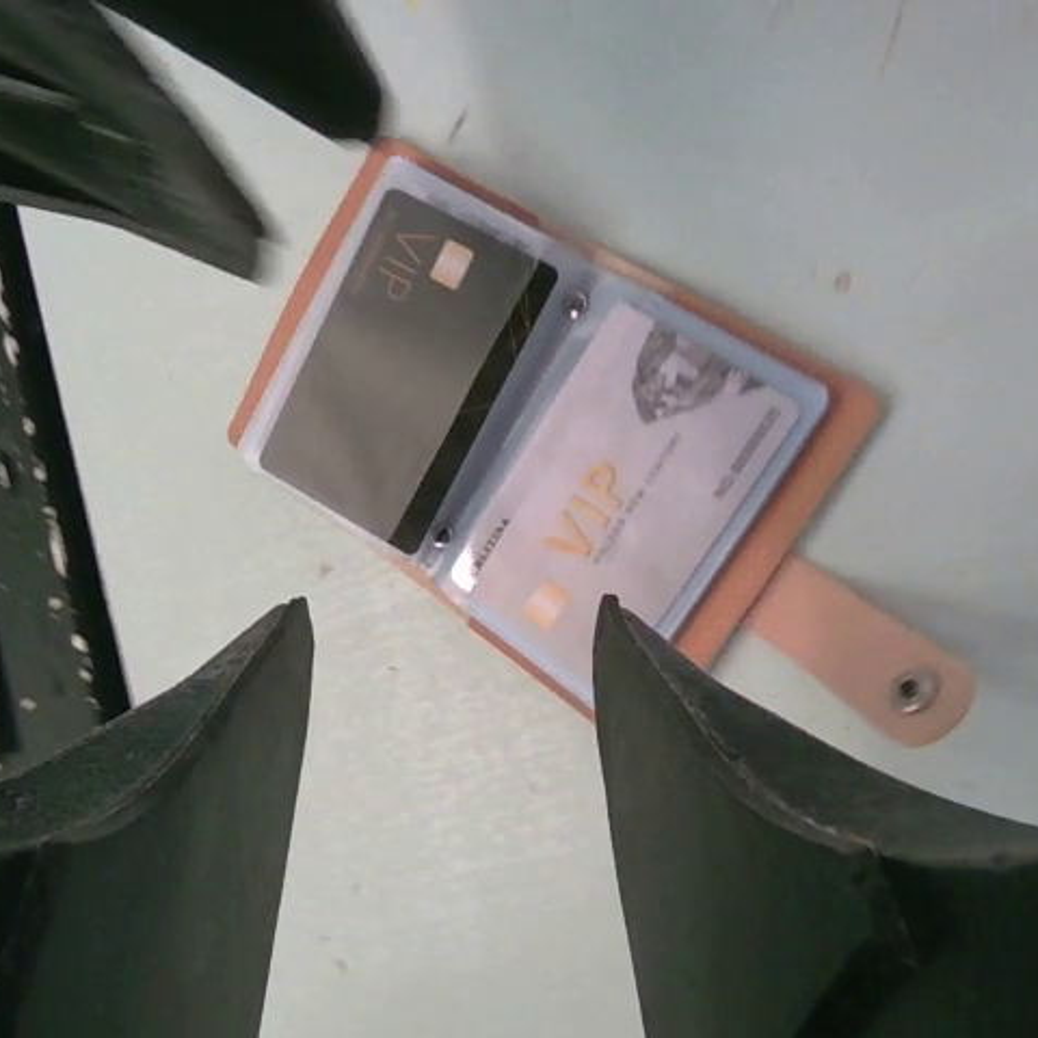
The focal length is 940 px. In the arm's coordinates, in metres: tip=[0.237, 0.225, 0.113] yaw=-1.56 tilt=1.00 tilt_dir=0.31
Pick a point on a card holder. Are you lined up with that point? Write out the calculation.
Card holder: pixel (576, 442)
Spot straight below the gripper: (615, 601)
Error right in the image ≈ -0.007 m
Error up in the image ≈ 0.040 m
Image right, in the arm's axes = (cos(yaw), sin(yaw)) = (cos(-1.56), sin(-1.56)) = (0.011, -1.000)
Image up, in the arm's axes = (-sin(yaw), cos(yaw)) = (1.000, 0.011)
Move = error right · image right + error up · image up = -0.007 · (0.011, -1.000) + 0.040 · (1.000, 0.011) = (0.040, 0.007) m
New position = tip + move = (0.237, 0.225) + (0.040, 0.007) = (0.277, 0.232) m
Length of the move = √(0.040² + 0.007²) = 0.041 m
Lined up (within 0.02 m)? 0.041 ≥ 0.02, so no
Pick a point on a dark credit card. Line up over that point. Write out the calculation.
Dark credit card: pixel (442, 297)
Spot straight below the gripper: (615, 601)
Error right in the image ≈ -0.041 m
Error up in the image ≈ 0.079 m
Image right, in the arm's axes = (cos(yaw), sin(yaw)) = (cos(-1.56), sin(-1.56)) = (0.011, -1.000)
Image up, in the arm's axes = (-sin(yaw), cos(yaw)) = (1.000, 0.011)
Move = error right · image right + error up · image up = -0.041 · (0.011, -1.000) + 0.079 · (1.000, 0.011) = (0.079, 0.042) m
New position = tip + move = (0.237, 0.225) + (0.079, 0.042) = (0.316, 0.267) m
Length of the move = √(0.079² + 0.042²) = 0.089 m
Lined up before moving (within 0.02 m)? 0.089 ≥ 0.02, so no
